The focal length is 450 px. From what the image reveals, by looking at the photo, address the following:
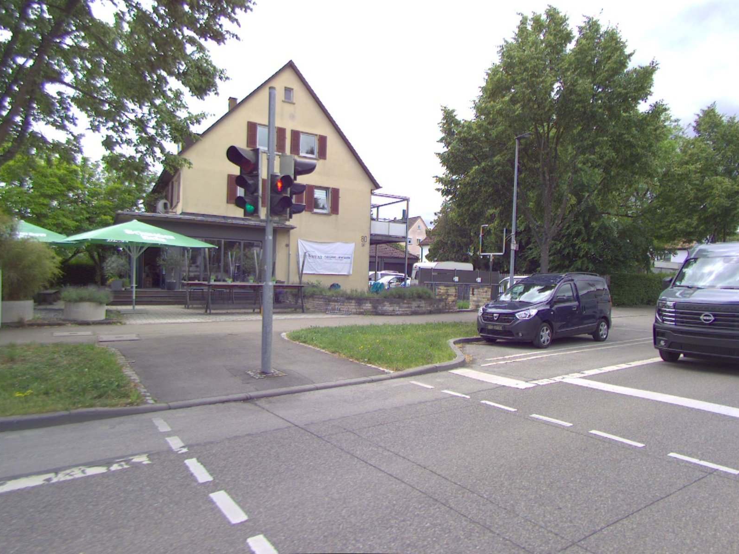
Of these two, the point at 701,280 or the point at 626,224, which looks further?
the point at 626,224

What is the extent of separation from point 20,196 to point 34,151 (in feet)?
41.7

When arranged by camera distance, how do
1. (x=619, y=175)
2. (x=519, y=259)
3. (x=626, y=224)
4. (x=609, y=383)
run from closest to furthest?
1. (x=609, y=383)
2. (x=619, y=175)
3. (x=626, y=224)
4. (x=519, y=259)

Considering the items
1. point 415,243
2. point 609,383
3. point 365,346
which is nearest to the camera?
point 609,383

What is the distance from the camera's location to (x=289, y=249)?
23242mm

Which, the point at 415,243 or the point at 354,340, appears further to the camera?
the point at 415,243

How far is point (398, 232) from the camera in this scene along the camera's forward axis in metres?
27.2

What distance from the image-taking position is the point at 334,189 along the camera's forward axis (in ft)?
80.4

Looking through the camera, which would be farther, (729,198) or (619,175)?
(729,198)

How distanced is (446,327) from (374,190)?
1443 centimetres

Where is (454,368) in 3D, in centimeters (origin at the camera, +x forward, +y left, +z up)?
(787, -145, -150)

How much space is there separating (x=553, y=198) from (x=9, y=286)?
18.4 meters

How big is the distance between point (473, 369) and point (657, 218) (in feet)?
92.9

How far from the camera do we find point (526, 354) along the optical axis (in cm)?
967

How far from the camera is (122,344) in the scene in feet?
28.2

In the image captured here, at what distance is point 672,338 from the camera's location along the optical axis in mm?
9219

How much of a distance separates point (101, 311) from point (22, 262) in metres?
2.18

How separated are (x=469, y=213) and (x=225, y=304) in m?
9.52

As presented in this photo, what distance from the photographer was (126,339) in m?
9.12

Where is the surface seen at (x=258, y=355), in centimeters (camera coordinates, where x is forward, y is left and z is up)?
(799, 197, -133)

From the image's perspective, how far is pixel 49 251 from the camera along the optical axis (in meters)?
11.0

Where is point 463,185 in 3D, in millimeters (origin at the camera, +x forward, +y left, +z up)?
(16212, -3305, 3089)

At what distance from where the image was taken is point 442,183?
687 inches
